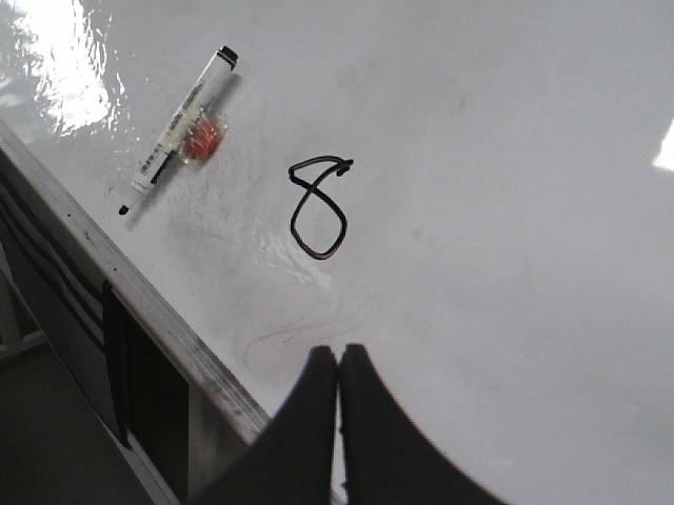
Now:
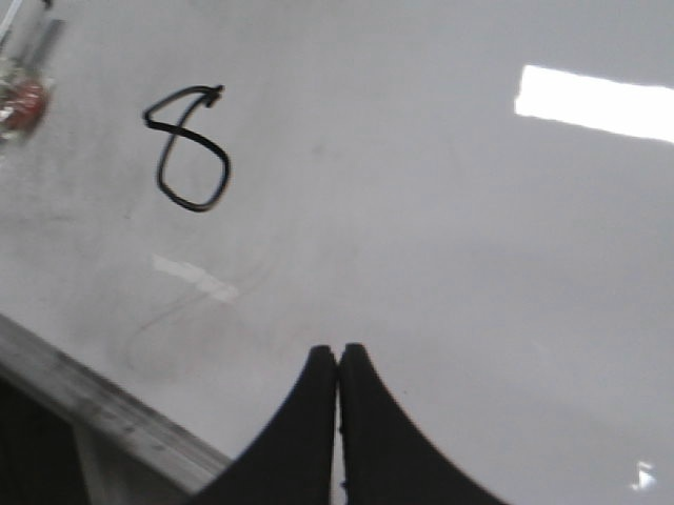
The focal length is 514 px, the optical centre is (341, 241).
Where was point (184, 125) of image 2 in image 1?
[318, 186]
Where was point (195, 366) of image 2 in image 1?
[292, 378]
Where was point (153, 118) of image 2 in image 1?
[295, 174]
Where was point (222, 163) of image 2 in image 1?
[341, 224]
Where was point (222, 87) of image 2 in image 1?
[352, 162]
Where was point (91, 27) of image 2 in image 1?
[261, 86]
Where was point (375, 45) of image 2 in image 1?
[482, 156]
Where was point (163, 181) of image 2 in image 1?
[294, 227]
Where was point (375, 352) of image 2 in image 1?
[428, 409]
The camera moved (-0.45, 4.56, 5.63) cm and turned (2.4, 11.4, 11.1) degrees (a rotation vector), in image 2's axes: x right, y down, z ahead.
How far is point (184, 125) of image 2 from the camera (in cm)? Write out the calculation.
Same point in image 1: (318, 186)
Lens distortion: small
Corrected for the turn = (318, 186) rotated by (-2.4, -11.4, -11.1) degrees = (206, 222)
Disparity in y = 222 - 125 = 97 px
Pixels from centre = 222 - 241 = -19 px
Depth = (focal length * move down - pixels from centre * move ahead) / disparity = (514 * 4.56 - (-19) * 5.63) / 97 = (2343.84 - (-106.97)) / 97 = 2450.81 / 97 = 25.3 cm
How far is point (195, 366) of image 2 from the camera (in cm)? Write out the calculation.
Same point in image 1: (292, 378)
Lens distortion: small
Corrected for the turn = (292, 378) rotated by (-2.4, -11.4, -11.1) degrees = (216, 424)
Disparity in y = 424 - 366 = 58 px
Pixels from centre = 424 - 241 = 183 px
Depth = (focal length * move down - pixels from centre * move ahead) / disparity = (514 * 4.56 - 183 * 5.63) / 58 = (2343.84 - 1030.29) / 58 = 1313.55 / 58 = 22.6 cm
